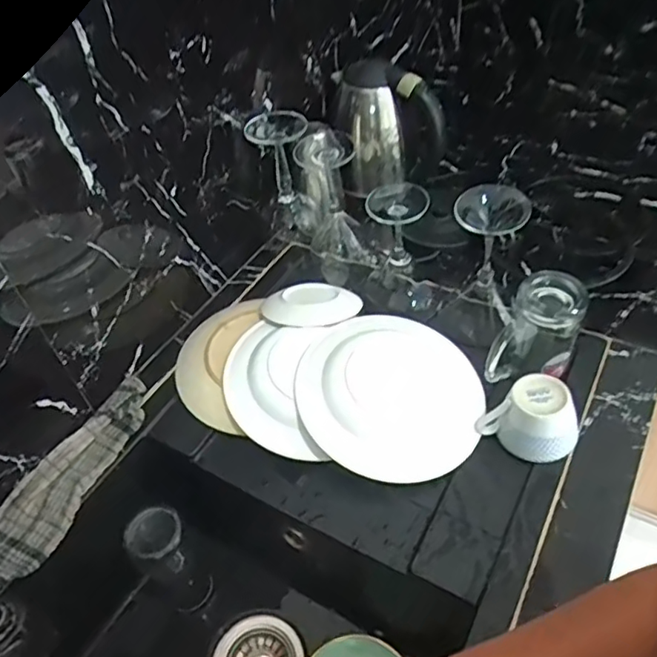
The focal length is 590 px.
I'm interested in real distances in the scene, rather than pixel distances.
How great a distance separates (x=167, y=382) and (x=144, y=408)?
1.87 inches

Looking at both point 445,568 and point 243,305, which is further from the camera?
point 243,305

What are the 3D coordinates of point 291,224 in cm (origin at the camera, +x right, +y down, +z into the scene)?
(-5.7, -15.8, 90.1)

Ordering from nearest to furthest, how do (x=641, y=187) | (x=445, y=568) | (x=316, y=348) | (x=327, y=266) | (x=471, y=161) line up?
(x=445, y=568) < (x=316, y=348) < (x=327, y=266) < (x=641, y=187) < (x=471, y=161)

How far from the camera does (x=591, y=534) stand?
60.5cm

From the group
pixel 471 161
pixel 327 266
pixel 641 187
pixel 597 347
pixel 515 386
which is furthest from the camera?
pixel 471 161

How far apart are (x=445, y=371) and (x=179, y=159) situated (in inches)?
16.80

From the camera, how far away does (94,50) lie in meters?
0.595

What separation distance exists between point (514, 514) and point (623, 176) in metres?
0.693

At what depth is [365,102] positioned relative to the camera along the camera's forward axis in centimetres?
96.2

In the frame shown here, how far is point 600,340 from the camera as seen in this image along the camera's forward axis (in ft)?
2.627

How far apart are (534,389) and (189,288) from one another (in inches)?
19.31

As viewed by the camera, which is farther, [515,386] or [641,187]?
[641,187]

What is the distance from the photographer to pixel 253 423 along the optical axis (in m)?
0.703

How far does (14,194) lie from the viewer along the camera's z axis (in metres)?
1.071

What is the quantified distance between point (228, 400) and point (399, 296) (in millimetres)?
288

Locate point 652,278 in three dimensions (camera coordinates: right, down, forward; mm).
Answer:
(459, -71, 844)

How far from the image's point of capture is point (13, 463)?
0.682 meters

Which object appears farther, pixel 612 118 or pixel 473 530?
pixel 612 118

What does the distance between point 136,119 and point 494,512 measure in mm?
583

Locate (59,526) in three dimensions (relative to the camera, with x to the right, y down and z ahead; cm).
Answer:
(-29.4, 21.6, 65.0)

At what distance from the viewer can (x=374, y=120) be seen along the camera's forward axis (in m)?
0.975

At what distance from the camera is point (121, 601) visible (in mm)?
780
